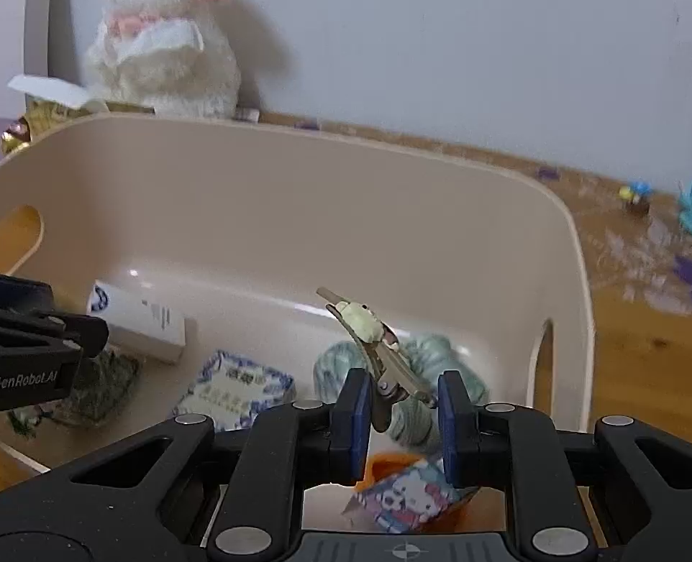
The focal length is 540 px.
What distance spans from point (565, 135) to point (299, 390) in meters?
0.37

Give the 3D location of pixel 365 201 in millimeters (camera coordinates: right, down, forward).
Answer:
(10, -41, 277)

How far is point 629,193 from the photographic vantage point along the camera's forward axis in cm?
43.3

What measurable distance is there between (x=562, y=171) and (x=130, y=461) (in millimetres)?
499

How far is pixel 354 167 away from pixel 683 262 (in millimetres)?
303

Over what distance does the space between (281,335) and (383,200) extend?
10.2cm

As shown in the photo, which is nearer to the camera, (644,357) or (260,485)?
(260,485)

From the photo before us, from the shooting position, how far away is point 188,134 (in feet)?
0.93

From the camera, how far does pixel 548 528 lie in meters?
0.06

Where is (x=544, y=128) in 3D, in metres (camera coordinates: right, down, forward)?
(0.192, -0.150, 0.487)

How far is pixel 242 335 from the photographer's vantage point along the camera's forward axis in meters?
0.32

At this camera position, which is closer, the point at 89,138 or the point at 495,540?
the point at 495,540

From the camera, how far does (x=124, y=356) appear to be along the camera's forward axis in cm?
28.4

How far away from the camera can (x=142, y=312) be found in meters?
0.29

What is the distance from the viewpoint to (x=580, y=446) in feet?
0.28

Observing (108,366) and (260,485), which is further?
(108,366)

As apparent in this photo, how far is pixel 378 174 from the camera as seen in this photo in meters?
0.27
